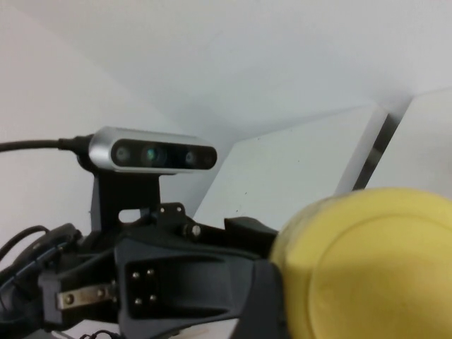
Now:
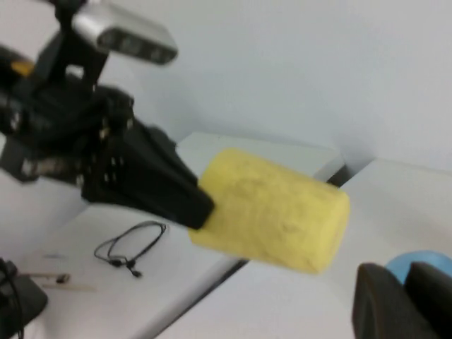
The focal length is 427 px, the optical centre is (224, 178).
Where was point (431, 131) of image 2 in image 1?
out of view
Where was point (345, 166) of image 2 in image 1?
[388, 115]
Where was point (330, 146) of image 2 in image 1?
[365, 103]
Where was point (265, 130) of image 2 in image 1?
[297, 113]
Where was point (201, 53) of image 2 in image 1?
[208, 71]
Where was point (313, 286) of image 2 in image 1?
hidden
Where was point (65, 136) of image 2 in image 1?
moved
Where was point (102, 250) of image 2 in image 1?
hidden
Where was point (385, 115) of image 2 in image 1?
[404, 51]
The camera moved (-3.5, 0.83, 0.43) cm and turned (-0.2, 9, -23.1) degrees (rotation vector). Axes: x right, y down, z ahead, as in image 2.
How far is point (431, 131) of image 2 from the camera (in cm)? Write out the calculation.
Match in image 1: out of view, so can't triangulate
Depth ≈ 64.3 cm
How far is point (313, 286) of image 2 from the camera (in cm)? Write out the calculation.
Match in image 1: hidden, so can't triangulate
Depth ≈ 59.5 cm
